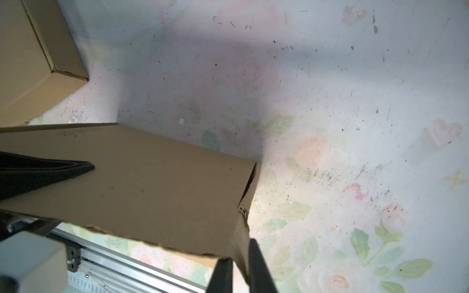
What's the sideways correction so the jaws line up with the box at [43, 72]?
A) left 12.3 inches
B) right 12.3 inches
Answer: A
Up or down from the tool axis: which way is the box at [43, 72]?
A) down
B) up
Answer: B
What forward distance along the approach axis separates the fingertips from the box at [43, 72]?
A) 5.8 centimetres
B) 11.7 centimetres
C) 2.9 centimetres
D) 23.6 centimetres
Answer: D
